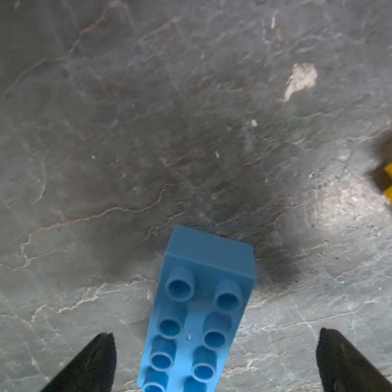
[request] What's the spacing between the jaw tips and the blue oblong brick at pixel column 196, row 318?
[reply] 1.3 cm
